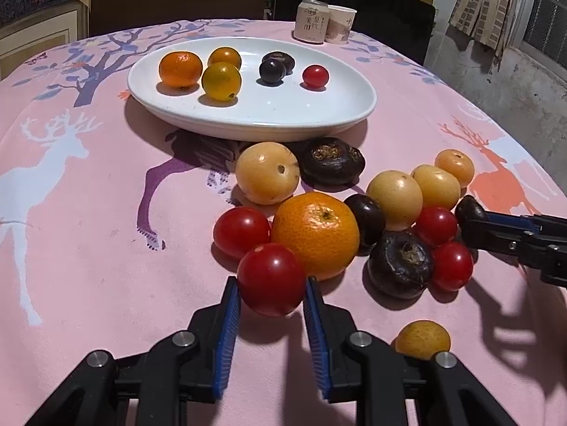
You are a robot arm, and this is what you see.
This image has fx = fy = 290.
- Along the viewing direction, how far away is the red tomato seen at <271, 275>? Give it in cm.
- 10.8 cm
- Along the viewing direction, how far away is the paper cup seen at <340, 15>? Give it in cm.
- 47.0 cm
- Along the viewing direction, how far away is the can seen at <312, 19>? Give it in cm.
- 45.8 cm
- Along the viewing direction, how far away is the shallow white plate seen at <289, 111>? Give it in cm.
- 26.2 cm
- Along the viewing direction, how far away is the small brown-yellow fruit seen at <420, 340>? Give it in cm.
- 11.2 cm
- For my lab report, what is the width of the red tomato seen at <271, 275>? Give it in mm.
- 28 mm
